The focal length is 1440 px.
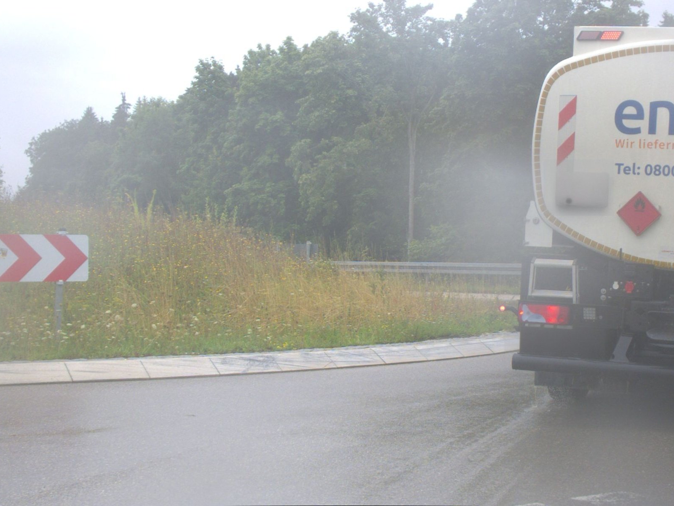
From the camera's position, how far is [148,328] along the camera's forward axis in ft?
51.2

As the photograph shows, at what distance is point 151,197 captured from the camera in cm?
1560

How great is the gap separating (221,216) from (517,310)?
5.50 meters

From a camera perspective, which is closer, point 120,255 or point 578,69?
point 578,69

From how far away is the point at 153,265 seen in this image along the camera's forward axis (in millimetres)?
15645

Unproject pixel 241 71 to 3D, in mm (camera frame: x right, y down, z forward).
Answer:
(-1033, -1950, 15646)

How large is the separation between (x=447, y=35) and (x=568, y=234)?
5.84 feet

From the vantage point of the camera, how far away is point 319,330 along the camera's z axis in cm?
1774

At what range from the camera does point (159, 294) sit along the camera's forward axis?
1557 centimetres

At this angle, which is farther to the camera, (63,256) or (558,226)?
(63,256)

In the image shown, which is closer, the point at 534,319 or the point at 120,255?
the point at 534,319

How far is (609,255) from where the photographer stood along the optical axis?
35.7ft

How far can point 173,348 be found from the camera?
1560 centimetres

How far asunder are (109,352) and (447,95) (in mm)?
5905

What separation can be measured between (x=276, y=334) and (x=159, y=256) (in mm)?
1522

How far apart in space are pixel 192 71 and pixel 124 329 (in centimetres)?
286

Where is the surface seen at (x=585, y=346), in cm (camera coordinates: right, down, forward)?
(185, 69, 1074)

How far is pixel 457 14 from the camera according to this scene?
10992 mm

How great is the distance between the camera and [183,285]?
1570 cm

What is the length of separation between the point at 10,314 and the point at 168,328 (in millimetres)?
1697

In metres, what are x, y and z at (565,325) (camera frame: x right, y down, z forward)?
(1.70, 0.53, 10.76)
